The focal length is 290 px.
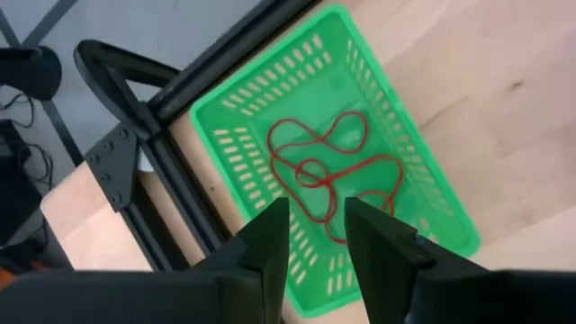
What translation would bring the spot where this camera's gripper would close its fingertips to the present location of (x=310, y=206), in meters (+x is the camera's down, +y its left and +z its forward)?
(0.013, -0.006, 0.115)

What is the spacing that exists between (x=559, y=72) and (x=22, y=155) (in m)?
2.056

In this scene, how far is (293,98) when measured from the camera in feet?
0.717

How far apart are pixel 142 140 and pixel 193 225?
0.263 feet

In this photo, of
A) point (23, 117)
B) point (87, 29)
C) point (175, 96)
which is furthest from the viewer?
point (23, 117)

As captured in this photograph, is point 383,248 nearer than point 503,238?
Yes

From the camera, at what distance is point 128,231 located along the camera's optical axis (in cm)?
27.6

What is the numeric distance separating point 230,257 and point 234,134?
0.515 ft

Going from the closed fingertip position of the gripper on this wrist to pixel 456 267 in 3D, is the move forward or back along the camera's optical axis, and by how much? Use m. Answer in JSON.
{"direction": "back", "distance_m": 0.052}

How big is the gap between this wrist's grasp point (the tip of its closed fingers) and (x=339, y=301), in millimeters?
88

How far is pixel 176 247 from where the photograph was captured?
0.258 meters

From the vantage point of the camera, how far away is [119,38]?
4.150ft

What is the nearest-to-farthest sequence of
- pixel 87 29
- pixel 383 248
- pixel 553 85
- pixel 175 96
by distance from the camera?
1. pixel 383 248
2. pixel 553 85
3. pixel 175 96
4. pixel 87 29

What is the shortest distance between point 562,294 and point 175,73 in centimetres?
31.0

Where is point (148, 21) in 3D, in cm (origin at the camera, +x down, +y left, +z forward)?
(-60.4, 59.8, 121.4)

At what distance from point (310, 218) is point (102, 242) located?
8.42 inches

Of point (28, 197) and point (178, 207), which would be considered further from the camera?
point (28, 197)

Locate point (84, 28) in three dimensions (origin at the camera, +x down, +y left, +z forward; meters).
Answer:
(-0.623, 0.942, 1.316)

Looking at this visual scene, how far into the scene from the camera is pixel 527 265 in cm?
19.0

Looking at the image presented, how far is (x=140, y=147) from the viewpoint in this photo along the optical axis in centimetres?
23.9

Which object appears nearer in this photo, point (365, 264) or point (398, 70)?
point (365, 264)

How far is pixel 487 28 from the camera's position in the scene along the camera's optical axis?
183mm

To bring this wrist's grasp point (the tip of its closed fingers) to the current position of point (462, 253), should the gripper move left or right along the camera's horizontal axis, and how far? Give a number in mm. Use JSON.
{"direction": "right", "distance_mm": 77}

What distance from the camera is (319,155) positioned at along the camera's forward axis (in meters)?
0.219

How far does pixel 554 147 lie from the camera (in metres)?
0.180

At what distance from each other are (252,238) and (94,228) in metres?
0.288

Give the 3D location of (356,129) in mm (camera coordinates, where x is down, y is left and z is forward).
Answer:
(-26, -48, 209)
